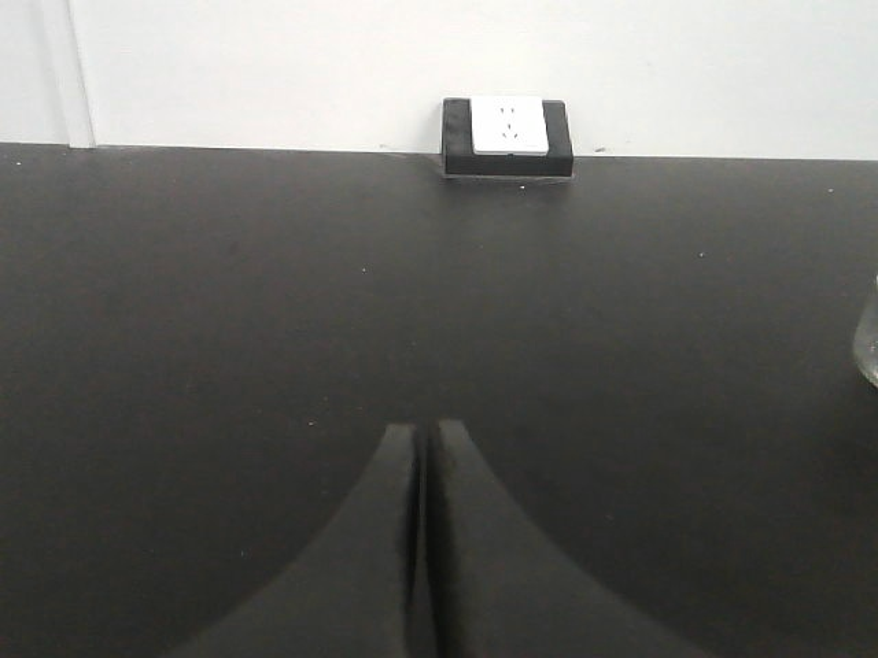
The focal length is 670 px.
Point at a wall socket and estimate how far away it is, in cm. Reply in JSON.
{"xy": [508, 122], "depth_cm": 77.8}
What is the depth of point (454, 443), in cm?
11.1
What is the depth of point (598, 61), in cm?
79.9
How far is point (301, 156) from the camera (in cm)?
80.7
